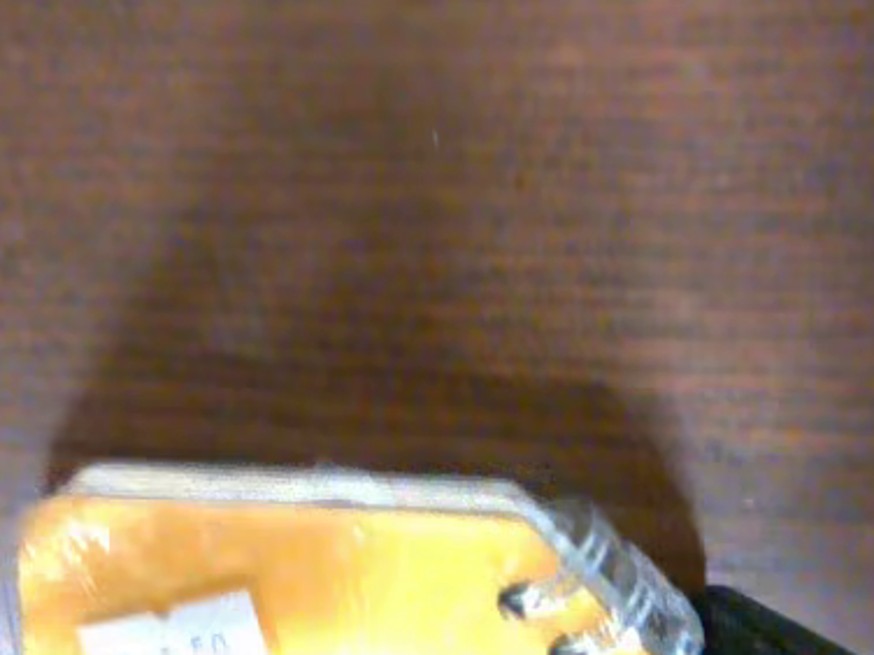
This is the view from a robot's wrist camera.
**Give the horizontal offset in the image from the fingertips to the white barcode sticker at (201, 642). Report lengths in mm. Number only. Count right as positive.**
-14

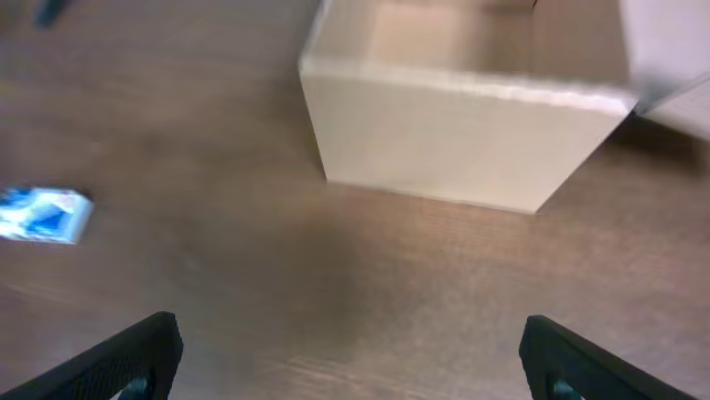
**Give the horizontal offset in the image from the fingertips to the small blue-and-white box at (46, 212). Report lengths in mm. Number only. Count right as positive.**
-202

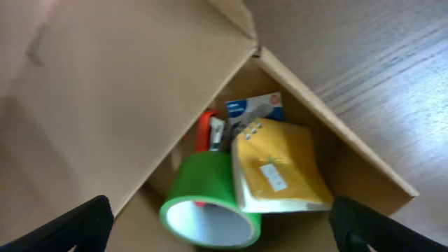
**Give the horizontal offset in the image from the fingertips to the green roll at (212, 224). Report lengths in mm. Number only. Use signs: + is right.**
-12

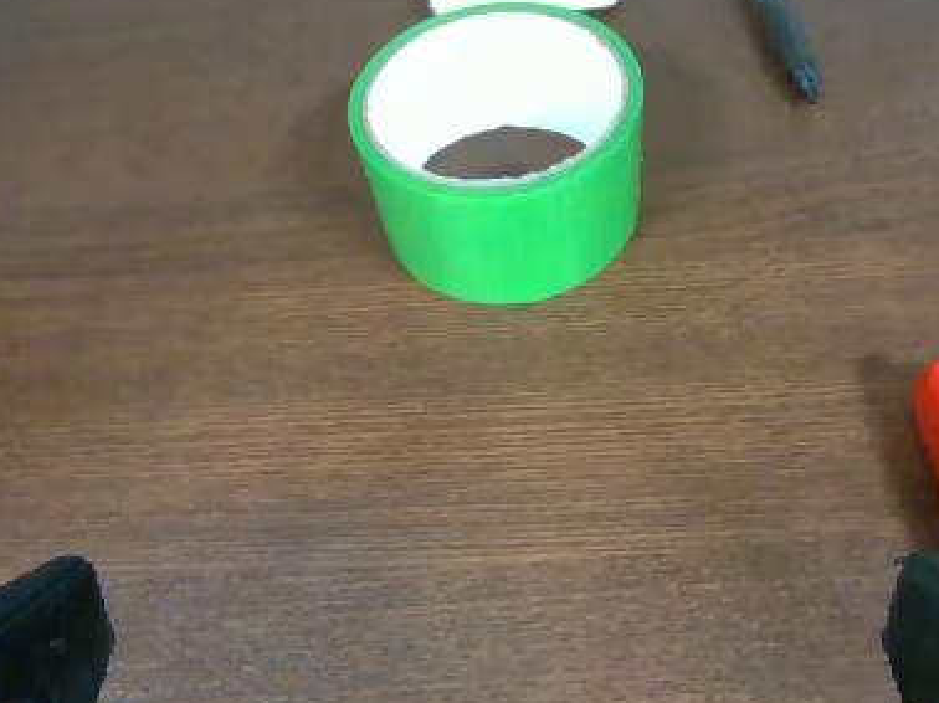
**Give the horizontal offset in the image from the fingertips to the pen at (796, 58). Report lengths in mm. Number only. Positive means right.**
107

